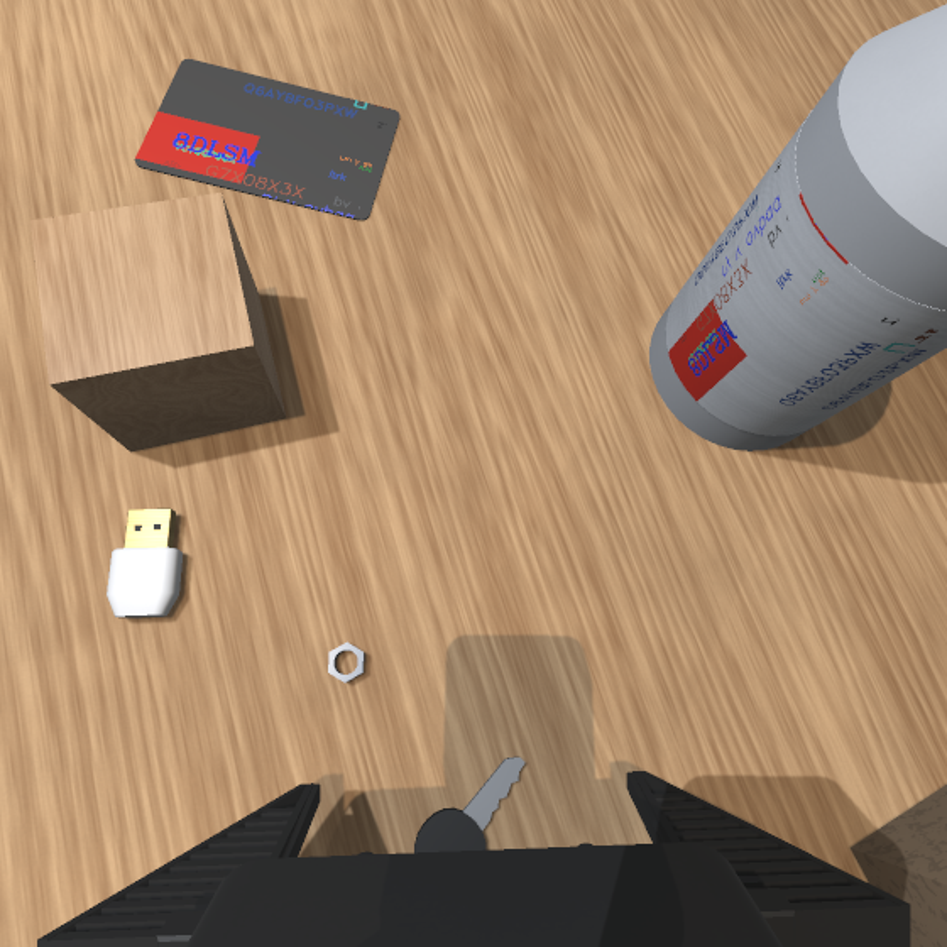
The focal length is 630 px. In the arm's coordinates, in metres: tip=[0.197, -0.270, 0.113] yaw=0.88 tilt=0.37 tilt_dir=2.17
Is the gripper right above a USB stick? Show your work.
USB stick: pixel (146, 567)
Going straight down, the gripper lands at: (462, 769)
Error right in the picture ≈ -0.088 m
Error up in the picture ≈ 0.057 m
Picture right, in the arm's axes = (cos(yaw), sin(yaw)) = (cos(0.88), sin(0.88)) = (0.637, 0.771)
Picture up, in the arm's axes = (-sin(yaw), cos(yaw)) = (-0.771, 0.637)
Move = error right · picture right + error up · picture up = -0.088 · (0.637, 0.771) + 0.057 · (-0.771, 0.637) = (-0.100, -0.032) m
New position = tip + move = (0.197, -0.270) + (-0.100, -0.032) = (0.097, -0.302) m
Distance to move = √((-0.100)² + (-0.032)²) = 0.105 m
Lined up (within 0.02 m)? 0.105 ≥ 0.02, so no
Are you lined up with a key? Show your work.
Key: pixel (469, 819)
Going straight down, the gripper lands at: (462, 769)
Error right in the picture ≈ 0.001 m
Error up in the picture ≈ -0.012 m
Picture right, in the arm's axes = (cos(yaw), sin(yaw)) = (cos(0.88), sin(0.88)) = (0.637, 0.771)
Picture up, in the arm's axes = (-sin(yaw), cos(yaw)) = (-0.771, 0.637)
Move = error right · picture right + error up · picture up = 0.001 · (0.637, 0.771) + (-0.012) · (-0.771, 0.637) = (0.010, -0.007) m
New position = tip + move = (0.197, -0.270) + (0.010, -0.007) = (0.207, -0.277) m
Distance to move = √(0.010² + (-0.007)²) = 0.012 m
Lined up (within 0.02 m)? 0.012 < 0.02, so yes
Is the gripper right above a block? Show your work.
Block: pixel (154, 322)
Going straight down, the gripper lands at: (462, 769)
Error right in the picture ≈ -0.080 m
Error up in the picture ≈ 0.112 m
Picture right, in the arm's axes = (cos(yaw), sin(yaw)) = (cos(0.88), sin(0.88)) = (0.637, 0.771)
Picture up, in the arm's axes = (-sin(yaw), cos(yaw)) = (-0.771, 0.637)
Move = error right · picture right + error up · picture up = -0.080 · (0.637, 0.771) + 0.112 · (-0.771, 0.637) = (-0.137, 0.010) m
New position = tip + move = (0.197, -0.270) + (-0.137, 0.010) = (0.060, -0.260) m
Distance to move = √((-0.137)² + 0.010²) = 0.137 m
Lined up (within 0.02 m)? 0.137 ≥ 0.02, so no
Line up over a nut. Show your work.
Nut: pixel (333, 658)
Going straight down, the gripper lands at: (462, 769)
Error right in the picture ≈ -0.036 m
Error up in the picture ≈ 0.031 m
Picture right, in the arm's axes = (cos(yaw), sin(yaw)) = (cos(0.88), sin(0.88)) = (0.637, 0.771)
Picture up, in the arm's axes = (-sin(yaw), cos(yaw)) = (-0.771, 0.637)
Move = error right · picture right + error up · picture up = -0.036 · (0.637, 0.771) + 0.031 · (-0.771, 0.637) = (-0.047, -0.008) m
New position = tip + move = (0.197, -0.270) + (-0.047, -0.008) = (0.150, -0.278) m
Distance to move = √((-0.047)² + (-0.008)²) = 0.048 m
Lined up already (within 0.02 m)? 0.048 ≥ 0.02, so no
